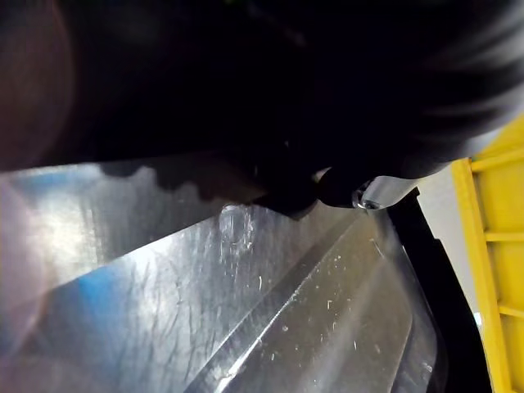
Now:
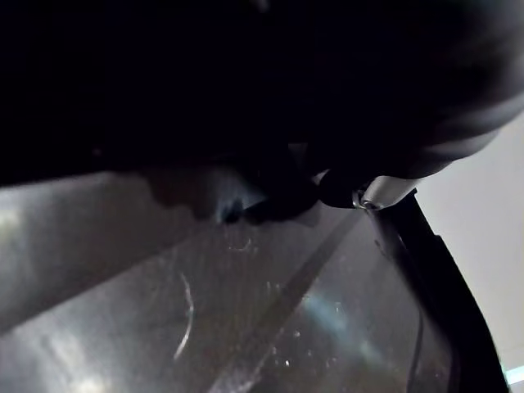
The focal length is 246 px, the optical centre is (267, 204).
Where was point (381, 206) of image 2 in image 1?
on the gripper
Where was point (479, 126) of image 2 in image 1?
on the gripper
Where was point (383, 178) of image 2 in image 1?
on the gripper
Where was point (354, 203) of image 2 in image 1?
on the gripper
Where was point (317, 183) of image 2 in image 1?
on the gripper
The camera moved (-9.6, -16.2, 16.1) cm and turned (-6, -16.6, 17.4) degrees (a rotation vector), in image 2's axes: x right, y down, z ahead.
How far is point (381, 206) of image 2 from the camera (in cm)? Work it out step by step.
Match in image 1: it moves with the camera, so can't triangulate
Estimated depth ≈ 9.3 cm
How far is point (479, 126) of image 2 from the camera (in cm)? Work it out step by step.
Match in image 1: it moves with the camera, so can't triangulate
Estimated depth ≈ 5.8 cm
